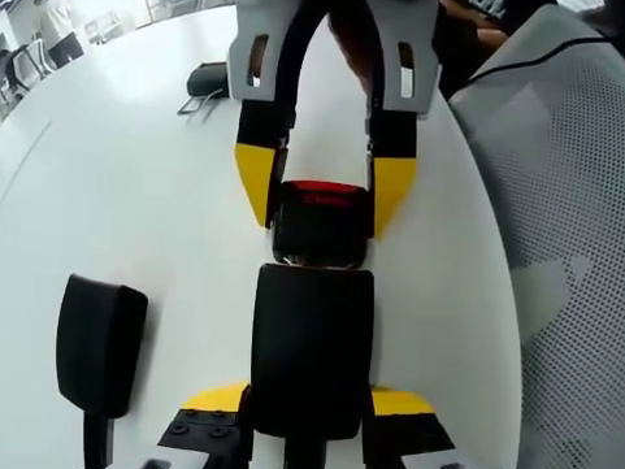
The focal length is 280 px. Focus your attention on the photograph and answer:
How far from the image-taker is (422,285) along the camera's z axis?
0.142 m

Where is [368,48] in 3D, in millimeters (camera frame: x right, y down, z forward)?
(30, -99, 120)

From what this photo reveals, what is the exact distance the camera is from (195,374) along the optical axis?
0.114 m

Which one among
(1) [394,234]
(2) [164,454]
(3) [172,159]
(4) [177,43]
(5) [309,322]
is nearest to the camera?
(2) [164,454]

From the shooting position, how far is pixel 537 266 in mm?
150

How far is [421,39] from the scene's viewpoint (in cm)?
9.7

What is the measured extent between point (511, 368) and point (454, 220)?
0.102 m

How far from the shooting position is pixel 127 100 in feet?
0.758

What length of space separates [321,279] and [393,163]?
0.067 meters

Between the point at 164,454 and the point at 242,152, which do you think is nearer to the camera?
the point at 164,454

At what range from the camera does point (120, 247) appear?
14.5cm

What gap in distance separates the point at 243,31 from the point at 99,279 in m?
0.166

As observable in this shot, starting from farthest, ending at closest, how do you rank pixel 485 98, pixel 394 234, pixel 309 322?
pixel 485 98 > pixel 394 234 > pixel 309 322

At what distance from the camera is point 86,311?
0.098 metres

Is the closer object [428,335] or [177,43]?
[428,335]

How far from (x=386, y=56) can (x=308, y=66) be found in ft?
0.586

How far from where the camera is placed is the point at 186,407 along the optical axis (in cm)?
7.3

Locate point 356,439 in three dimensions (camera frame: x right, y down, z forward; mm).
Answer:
(22, 96, 102)

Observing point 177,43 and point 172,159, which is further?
point 177,43

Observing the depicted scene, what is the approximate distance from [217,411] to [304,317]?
4.7 cm

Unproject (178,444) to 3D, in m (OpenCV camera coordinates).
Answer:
(-0.037, 0.058, 0.053)

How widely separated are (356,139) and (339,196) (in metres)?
0.078

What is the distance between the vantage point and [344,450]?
0.099 m
